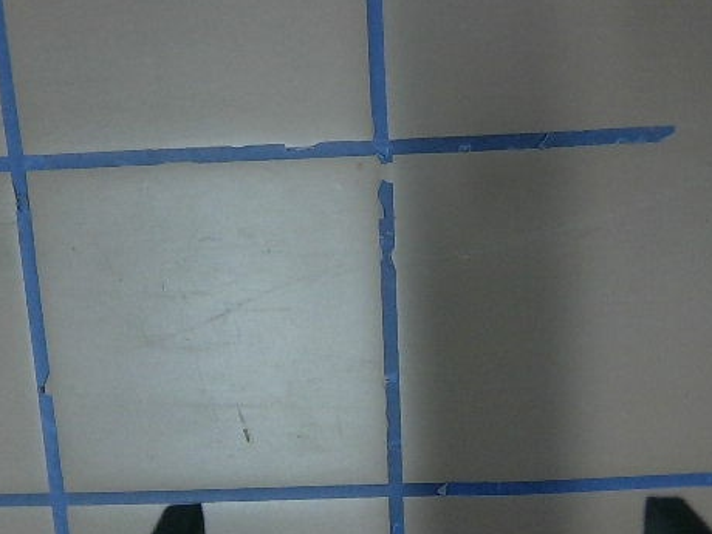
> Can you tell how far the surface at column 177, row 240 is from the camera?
0.478 meters
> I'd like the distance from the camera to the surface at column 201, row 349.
0.493 meters
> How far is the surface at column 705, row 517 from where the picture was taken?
0.503 meters
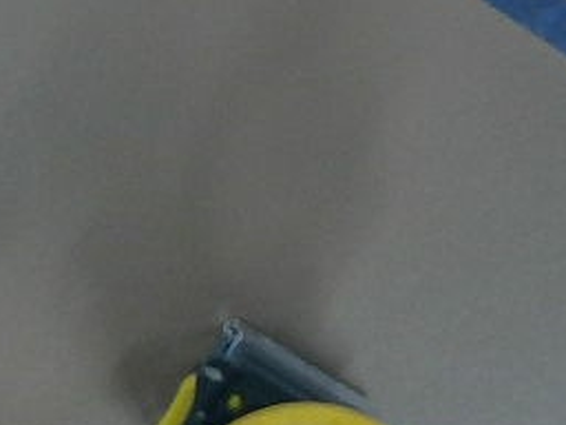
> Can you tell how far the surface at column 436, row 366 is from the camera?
0.209 meters
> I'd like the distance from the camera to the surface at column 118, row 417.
0.204 meters
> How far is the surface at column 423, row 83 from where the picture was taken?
0.206 meters
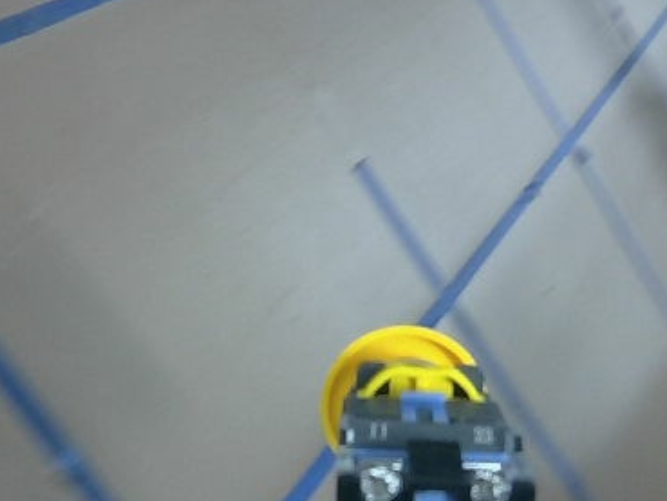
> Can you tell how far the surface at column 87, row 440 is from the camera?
0.322 meters
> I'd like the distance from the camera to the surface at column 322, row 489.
0.389 meters
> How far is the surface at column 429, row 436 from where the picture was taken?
0.137 meters
